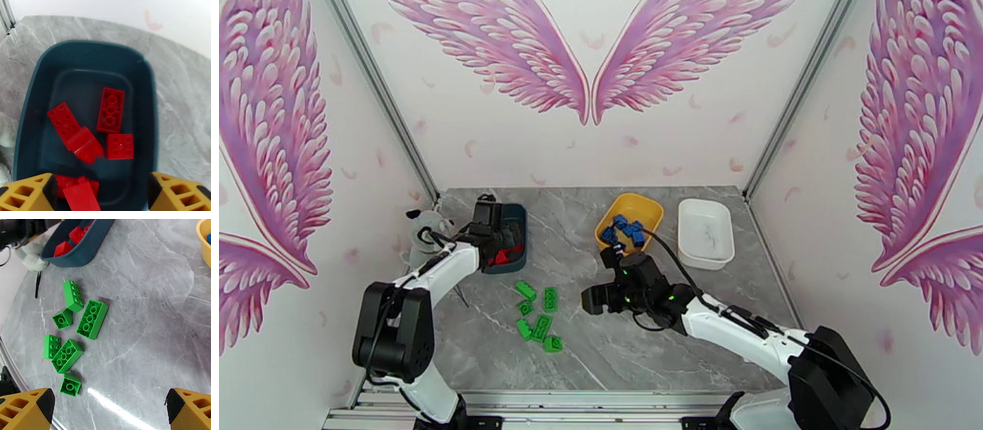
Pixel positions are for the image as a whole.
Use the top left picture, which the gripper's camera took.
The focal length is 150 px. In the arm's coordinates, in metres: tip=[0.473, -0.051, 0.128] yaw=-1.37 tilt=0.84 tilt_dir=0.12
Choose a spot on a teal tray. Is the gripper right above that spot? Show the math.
Teal tray: at (149, 104)
Spot straight below the gripper: (95, 170)
Offset right in the image ≈ 0.066 m
Offset up in the image ≈ 0.085 m
Image right, in the arm's axes = (cos(yaw), sin(yaw)) = (cos(-1.37), sin(-1.37)) = (0.199, -0.980)
Image up, in the arm's axes = (-sin(yaw), cos(yaw)) = (0.980, 0.199)
Move = offset right × image right + offset up × image up = 0.066 × (0.199, -0.980) + 0.085 × (0.980, 0.199) = (0.096, -0.048) m
Target = tip + move = (0.473, -0.051) + (0.096, -0.048) = (0.569, -0.099) m
Distance to move = √(0.096² + (-0.048)²) = 0.107 m
Lined up (within 0.02 m)? 0.107 ≥ 0.02, so no
